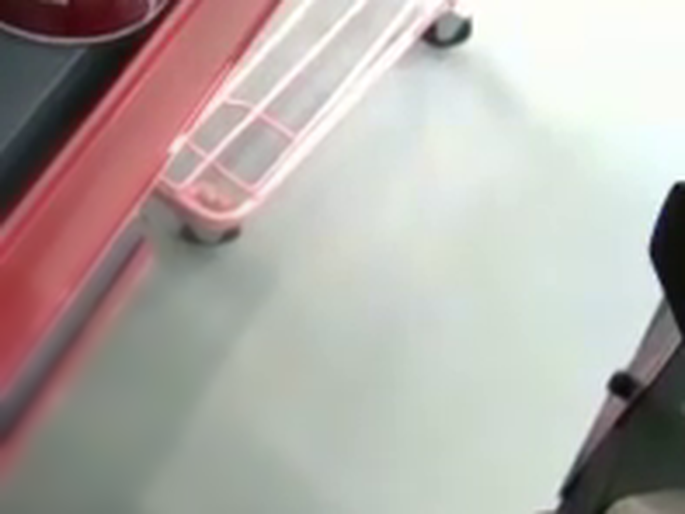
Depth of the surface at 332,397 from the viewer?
1.37 meters.
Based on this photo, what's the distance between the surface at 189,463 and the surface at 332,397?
0.21 meters.
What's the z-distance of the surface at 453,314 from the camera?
1.51 meters.
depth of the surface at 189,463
1.24 meters.
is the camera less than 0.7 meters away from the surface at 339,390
Nope.
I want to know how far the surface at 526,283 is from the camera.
1.59 meters.
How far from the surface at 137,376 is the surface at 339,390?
0.26 meters.
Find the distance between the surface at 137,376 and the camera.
1.23 meters.
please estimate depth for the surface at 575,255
1.66 meters.
